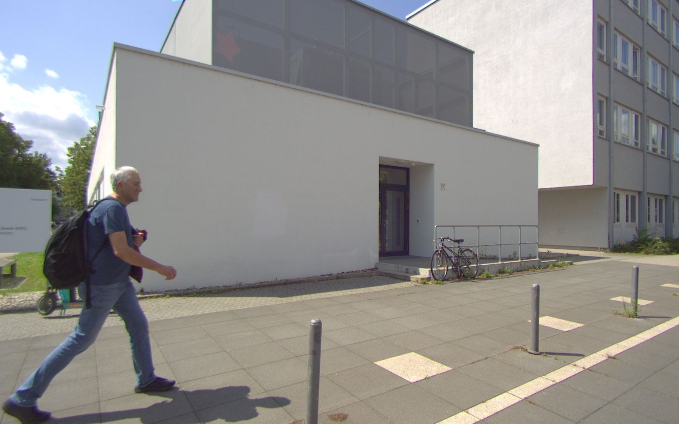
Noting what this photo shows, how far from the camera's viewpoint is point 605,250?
1711 cm

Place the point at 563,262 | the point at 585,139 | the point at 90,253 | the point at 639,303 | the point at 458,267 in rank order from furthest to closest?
1. the point at 585,139
2. the point at 563,262
3. the point at 458,267
4. the point at 639,303
5. the point at 90,253

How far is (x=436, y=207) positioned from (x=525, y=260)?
2973mm

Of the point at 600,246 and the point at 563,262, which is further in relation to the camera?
the point at 600,246

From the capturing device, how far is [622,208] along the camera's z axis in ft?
67.4

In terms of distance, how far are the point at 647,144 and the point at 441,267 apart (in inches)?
850

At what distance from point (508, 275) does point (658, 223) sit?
21.8 metres

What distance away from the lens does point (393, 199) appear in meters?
13.2

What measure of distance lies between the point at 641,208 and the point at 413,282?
20.4m

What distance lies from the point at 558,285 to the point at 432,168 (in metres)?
4.94

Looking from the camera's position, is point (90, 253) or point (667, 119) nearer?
point (90, 253)

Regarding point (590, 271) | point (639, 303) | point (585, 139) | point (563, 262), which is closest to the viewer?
point (639, 303)

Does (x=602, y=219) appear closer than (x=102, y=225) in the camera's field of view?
No

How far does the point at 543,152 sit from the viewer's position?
1916 centimetres

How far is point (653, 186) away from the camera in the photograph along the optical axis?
22.5 m

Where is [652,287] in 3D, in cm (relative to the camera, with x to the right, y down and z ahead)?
(672, 157, 794)

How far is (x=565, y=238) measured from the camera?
65.2 ft

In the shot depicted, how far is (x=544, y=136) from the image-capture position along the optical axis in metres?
19.1

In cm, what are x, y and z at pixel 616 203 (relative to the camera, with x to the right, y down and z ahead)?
(1481, -43, 1982)

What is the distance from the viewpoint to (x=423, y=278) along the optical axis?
8.39m

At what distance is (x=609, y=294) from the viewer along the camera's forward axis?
7275mm

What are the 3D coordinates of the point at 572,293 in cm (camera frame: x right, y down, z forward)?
(451, 152, 715)

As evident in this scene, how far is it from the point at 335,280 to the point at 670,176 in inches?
1085
